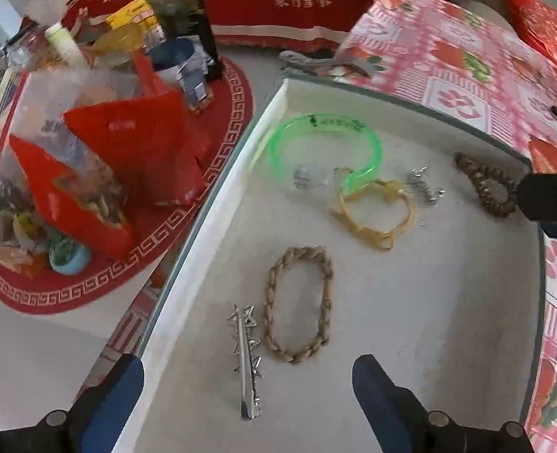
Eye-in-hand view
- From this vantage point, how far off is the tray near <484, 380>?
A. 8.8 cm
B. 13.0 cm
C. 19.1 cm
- B
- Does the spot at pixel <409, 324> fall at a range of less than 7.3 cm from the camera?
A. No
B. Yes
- A
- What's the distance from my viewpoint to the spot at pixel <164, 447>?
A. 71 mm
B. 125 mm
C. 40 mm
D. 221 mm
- B
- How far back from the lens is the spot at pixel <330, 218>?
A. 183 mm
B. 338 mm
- A
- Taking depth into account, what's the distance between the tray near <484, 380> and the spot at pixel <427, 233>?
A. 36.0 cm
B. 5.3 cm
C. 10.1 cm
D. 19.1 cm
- C
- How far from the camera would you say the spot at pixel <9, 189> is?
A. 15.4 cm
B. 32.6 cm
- B
